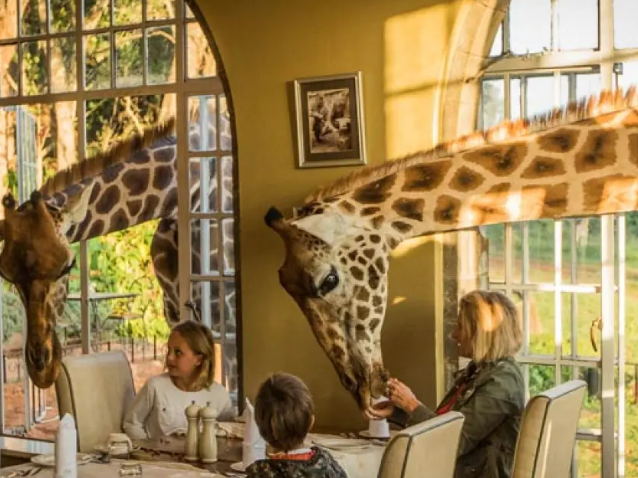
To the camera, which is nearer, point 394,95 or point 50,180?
point 394,95

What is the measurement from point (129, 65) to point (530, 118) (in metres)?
8.21

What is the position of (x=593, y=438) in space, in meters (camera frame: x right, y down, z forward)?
(1.15, 0.83, 4.63)

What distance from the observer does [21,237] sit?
5957 mm

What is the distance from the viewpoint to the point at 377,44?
16.2ft

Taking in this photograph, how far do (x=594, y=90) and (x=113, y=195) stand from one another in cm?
294

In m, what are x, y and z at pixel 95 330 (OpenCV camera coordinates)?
(-2.29, 0.94, 11.37)

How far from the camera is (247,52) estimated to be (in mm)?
5273

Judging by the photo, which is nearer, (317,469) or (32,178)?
(317,469)

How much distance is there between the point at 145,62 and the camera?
19.6 ft

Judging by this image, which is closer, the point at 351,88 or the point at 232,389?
the point at 351,88

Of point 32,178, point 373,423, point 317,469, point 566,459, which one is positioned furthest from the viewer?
point 32,178

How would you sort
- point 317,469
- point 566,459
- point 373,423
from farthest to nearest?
point 373,423 → point 566,459 → point 317,469

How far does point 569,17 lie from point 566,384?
1.81m

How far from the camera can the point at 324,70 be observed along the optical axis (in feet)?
16.6

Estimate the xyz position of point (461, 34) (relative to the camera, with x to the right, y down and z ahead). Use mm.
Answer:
(604, -871, 4742)

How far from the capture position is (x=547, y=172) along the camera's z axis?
443cm

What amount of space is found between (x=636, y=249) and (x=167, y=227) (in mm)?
5548

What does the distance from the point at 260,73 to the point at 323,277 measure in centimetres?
124

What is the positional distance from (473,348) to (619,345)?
42.5 inches

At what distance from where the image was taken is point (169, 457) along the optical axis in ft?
13.5

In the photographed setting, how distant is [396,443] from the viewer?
2909 mm

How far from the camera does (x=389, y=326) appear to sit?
4.90m
